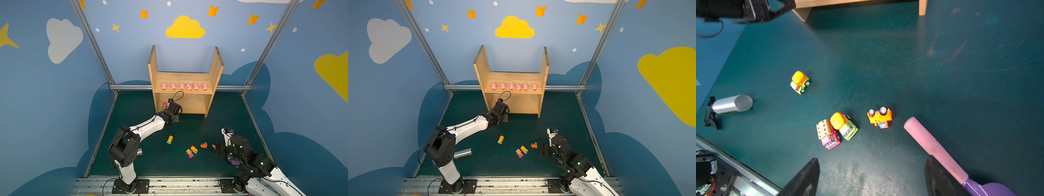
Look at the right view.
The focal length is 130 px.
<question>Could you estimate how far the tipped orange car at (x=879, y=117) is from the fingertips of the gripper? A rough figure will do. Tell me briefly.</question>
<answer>From the fingertips, the distance to the tipped orange car at (x=879, y=117) comes to 14 centimeters.</answer>
